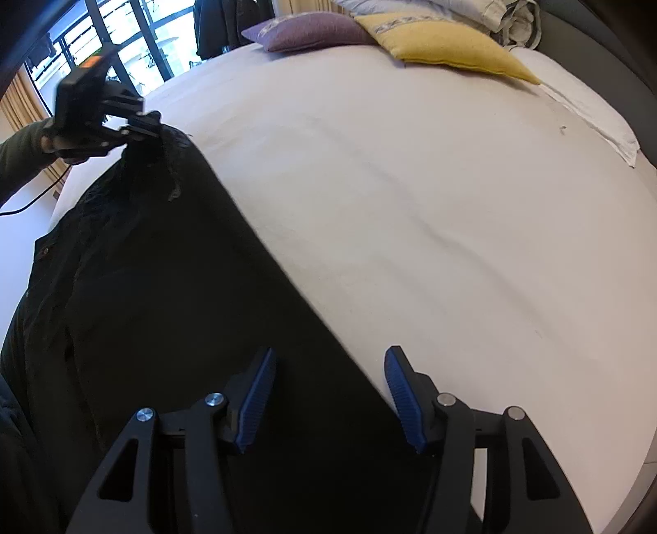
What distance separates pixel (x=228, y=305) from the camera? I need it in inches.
6.0 inches
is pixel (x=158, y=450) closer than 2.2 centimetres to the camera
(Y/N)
N
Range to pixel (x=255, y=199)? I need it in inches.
8.6 inches
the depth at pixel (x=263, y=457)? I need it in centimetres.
11.7 centimetres
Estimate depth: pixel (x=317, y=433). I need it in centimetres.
12.0 centimetres
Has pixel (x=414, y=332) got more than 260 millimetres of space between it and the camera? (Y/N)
N
